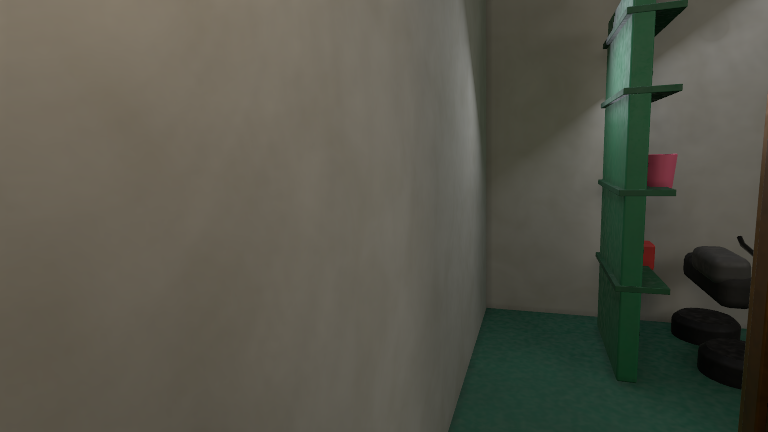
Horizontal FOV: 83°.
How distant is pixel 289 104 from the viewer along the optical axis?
802 millimetres

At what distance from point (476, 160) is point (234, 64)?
2.869 meters

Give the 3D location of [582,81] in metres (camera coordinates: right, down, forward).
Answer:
(1.668, -1.130, 3.684)

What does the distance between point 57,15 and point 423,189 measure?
1.444 metres

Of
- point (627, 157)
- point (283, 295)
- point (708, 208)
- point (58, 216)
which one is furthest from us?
point (708, 208)

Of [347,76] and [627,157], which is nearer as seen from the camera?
[347,76]

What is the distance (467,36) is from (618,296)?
1927mm

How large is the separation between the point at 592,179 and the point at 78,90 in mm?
3942

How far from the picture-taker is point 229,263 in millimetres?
651

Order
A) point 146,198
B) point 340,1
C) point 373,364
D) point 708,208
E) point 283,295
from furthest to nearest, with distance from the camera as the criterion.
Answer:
point 708,208, point 373,364, point 340,1, point 283,295, point 146,198

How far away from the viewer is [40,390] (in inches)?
15.86

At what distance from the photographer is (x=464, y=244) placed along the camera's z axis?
284.3cm

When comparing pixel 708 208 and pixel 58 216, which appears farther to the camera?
pixel 708 208

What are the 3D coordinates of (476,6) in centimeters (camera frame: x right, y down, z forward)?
(68.2, -154.5, 323.2)

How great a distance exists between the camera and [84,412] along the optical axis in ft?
1.453

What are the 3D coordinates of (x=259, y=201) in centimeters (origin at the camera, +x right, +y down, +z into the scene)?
(-20.4, -2.4, 71.9)

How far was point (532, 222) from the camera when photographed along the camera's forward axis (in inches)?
156.63

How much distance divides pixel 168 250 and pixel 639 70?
9.171 feet

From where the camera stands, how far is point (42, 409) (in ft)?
1.328

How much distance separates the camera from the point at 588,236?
384.3 cm

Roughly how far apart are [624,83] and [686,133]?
4.048 ft

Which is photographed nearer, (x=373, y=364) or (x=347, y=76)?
(x=347, y=76)

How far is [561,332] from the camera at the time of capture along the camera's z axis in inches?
141.95
